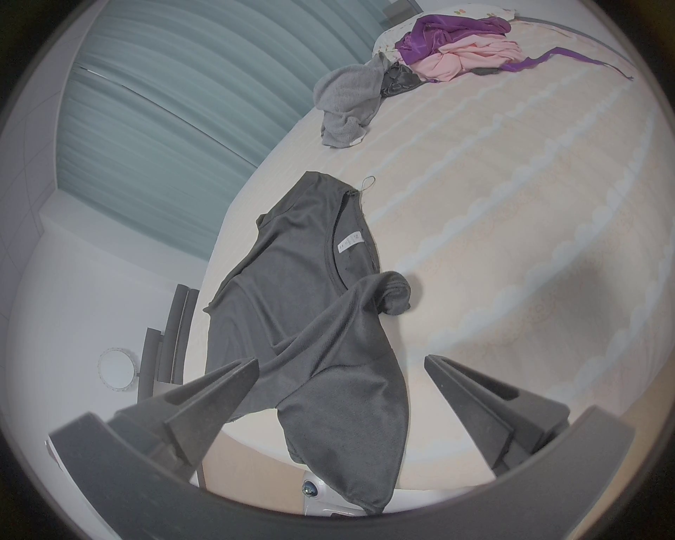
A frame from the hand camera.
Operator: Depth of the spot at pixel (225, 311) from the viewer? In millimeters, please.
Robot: 440 millimeters
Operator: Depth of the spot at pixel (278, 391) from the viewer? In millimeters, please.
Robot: 202 millimeters
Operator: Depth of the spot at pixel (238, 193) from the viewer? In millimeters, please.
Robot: 1255 millimeters
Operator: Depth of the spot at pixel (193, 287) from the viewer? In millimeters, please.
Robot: 2013 millimeters
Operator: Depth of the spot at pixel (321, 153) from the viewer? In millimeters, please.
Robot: 408 millimeters
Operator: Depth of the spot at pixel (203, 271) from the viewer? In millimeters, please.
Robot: 2202 millimeters
